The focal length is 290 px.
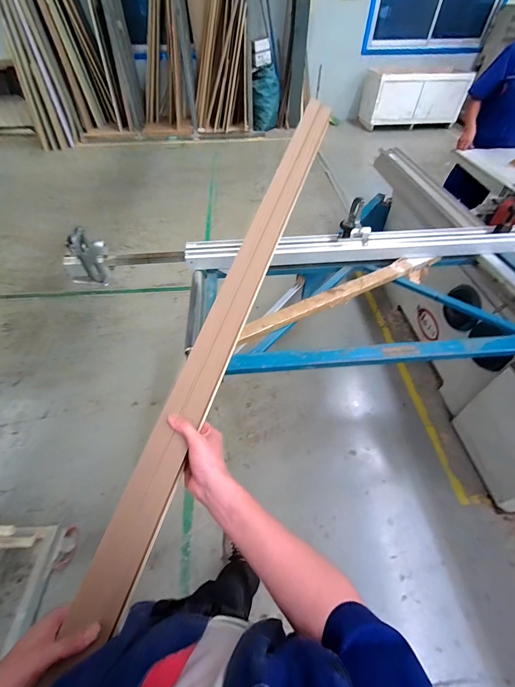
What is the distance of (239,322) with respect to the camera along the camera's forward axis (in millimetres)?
537

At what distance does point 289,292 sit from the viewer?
1.628m

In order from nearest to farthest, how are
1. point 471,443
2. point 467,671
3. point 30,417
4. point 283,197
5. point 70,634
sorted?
point 70,634, point 283,197, point 467,671, point 471,443, point 30,417

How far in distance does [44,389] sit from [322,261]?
74.03 inches

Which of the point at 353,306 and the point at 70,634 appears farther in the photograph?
the point at 353,306

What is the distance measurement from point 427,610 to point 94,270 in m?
1.810

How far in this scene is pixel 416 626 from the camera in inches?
42.81

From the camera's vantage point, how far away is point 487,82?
6.171 feet

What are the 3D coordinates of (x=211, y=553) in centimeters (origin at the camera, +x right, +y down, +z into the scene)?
(-19.6, 90.1, 124.2)

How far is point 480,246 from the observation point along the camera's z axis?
1.188 meters

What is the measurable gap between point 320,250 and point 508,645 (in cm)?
160.1

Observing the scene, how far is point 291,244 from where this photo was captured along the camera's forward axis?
111.1cm

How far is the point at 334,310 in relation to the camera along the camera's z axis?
6.464 ft

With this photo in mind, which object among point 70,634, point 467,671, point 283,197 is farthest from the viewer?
point 467,671

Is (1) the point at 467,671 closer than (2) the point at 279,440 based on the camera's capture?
Yes

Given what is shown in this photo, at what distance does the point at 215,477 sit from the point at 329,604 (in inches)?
7.80

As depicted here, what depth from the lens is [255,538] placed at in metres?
0.385

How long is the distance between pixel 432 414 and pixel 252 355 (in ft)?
4.451

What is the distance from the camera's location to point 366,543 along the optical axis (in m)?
1.265

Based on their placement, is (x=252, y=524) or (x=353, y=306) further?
(x=353, y=306)

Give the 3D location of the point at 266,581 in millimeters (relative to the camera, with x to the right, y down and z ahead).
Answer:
(12, 299, 363)

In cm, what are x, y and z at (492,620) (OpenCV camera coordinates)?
(88.1, 103.6, 108.5)

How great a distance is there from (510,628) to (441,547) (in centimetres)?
29.2
